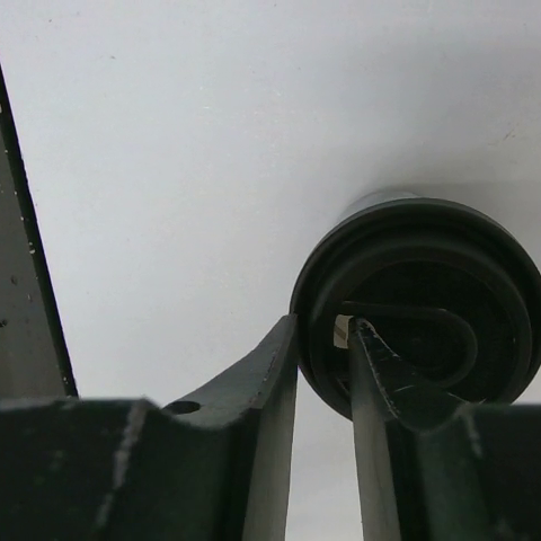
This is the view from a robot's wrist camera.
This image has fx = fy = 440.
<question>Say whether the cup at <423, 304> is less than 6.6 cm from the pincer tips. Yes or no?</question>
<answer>Yes.</answer>
